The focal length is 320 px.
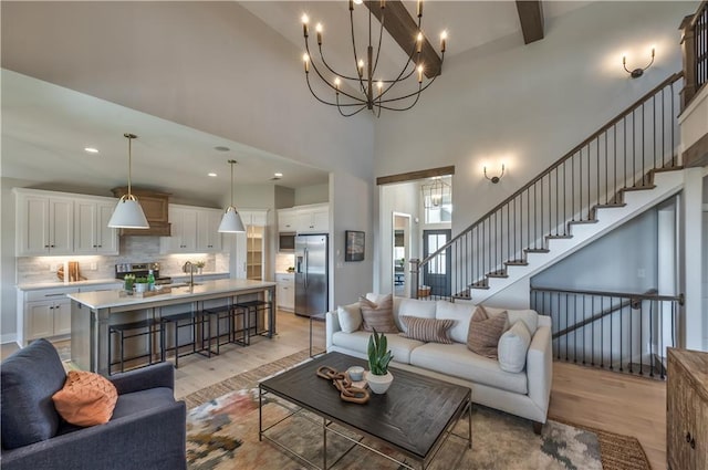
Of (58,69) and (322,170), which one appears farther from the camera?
(322,170)

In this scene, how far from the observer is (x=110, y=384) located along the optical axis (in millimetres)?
1979

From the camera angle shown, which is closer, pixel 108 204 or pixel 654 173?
pixel 654 173

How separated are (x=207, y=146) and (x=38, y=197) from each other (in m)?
3.24

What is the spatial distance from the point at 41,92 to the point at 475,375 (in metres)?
4.53

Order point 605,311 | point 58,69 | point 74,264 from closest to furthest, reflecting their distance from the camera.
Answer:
point 58,69 < point 605,311 < point 74,264

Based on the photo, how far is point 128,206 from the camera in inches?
142

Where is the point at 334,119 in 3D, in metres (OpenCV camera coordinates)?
(-0.34, -2.04, 5.59)

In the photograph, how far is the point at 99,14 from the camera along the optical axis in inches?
111

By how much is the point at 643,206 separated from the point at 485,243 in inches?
81.7

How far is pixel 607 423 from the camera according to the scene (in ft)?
8.87

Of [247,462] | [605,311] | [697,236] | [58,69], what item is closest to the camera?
[247,462]

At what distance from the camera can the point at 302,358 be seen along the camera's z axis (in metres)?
4.18

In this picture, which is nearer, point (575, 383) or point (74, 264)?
point (575, 383)

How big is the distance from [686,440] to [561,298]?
3476mm

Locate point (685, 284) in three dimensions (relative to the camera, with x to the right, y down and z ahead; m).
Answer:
(3.56, 0.53, 3.39)

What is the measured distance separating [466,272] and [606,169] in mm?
2475

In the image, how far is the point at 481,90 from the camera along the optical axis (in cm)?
534

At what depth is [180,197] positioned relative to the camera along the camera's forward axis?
7.10 meters

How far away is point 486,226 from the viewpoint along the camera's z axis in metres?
5.28

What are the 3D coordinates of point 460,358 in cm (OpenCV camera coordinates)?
(99, 115, 292)

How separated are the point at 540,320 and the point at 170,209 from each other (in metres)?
6.81

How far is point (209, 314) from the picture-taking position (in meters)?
4.47
